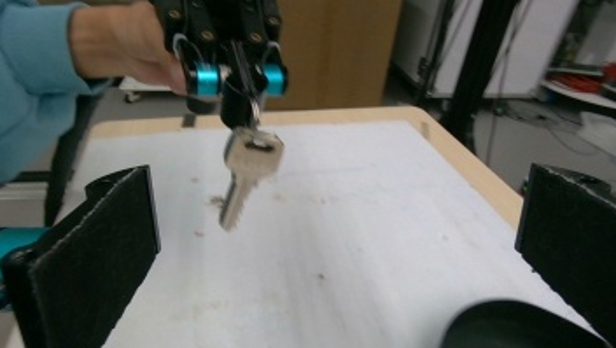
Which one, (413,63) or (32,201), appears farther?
(413,63)

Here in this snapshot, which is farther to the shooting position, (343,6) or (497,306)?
(343,6)

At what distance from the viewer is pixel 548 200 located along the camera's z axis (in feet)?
0.276

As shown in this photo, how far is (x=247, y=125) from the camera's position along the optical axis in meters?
0.169

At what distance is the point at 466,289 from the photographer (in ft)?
1.234

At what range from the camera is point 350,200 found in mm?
474

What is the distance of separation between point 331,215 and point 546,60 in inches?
98.46

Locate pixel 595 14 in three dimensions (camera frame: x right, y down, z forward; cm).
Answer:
(191.6, -106.3, 255.2)

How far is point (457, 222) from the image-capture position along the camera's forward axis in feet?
1.502

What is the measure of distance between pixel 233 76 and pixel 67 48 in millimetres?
161

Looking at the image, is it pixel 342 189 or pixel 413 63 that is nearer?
pixel 342 189

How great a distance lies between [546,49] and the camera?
90.84 inches

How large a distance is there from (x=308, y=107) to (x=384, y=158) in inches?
63.73

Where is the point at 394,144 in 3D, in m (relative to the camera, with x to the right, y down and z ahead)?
(0.135, -0.047, 0.599)

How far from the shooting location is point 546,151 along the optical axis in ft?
6.731

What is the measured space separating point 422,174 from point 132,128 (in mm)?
439

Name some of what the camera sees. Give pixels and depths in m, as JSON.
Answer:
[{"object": "silver key", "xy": [245, 172], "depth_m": 0.163}]

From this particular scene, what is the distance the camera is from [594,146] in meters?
2.138
